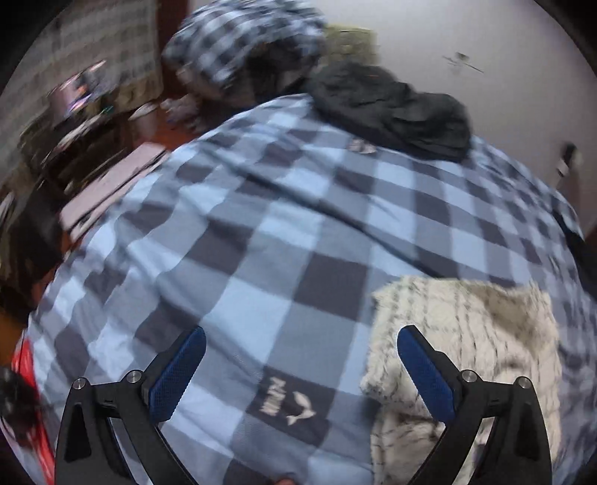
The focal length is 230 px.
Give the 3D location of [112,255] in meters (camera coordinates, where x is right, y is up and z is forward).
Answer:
(-0.290, 0.004, 0.263)

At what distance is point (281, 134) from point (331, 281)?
36.5cm

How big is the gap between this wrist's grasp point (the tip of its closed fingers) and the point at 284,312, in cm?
12.1

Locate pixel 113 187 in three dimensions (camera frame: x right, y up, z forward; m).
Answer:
(-1.168, 0.437, 1.020)

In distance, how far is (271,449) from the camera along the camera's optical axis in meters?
0.156

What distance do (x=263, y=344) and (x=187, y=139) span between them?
188.1 cm

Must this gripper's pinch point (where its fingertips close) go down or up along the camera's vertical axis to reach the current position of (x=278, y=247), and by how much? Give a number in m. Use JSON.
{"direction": "up", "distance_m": 0.048}

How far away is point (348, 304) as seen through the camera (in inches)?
10.09

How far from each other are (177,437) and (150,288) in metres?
0.179

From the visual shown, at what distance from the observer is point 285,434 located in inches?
6.57

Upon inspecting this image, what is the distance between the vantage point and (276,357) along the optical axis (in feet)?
0.719

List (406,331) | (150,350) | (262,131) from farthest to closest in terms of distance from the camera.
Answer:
1. (262,131)
2. (150,350)
3. (406,331)

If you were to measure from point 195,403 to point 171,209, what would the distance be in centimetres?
28.8

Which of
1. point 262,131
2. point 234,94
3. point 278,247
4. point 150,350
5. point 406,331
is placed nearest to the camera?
point 406,331

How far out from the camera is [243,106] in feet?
3.908

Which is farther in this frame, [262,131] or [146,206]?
[262,131]

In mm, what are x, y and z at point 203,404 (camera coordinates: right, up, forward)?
(-93, -136, 169)

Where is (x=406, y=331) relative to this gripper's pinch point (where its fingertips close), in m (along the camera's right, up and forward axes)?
(0.053, -0.002, -0.027)

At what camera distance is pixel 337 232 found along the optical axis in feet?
1.031

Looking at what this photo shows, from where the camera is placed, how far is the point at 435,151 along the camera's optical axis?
0.491m

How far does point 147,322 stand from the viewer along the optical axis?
217 millimetres

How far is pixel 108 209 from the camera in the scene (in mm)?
312

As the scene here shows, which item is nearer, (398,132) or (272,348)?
(272,348)

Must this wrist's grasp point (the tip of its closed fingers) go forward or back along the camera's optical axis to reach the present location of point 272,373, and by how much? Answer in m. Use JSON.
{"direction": "forward", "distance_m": 0.079}

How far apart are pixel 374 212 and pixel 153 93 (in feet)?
12.745

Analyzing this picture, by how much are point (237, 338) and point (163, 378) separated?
0.169 metres

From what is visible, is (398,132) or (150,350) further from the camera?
(398,132)
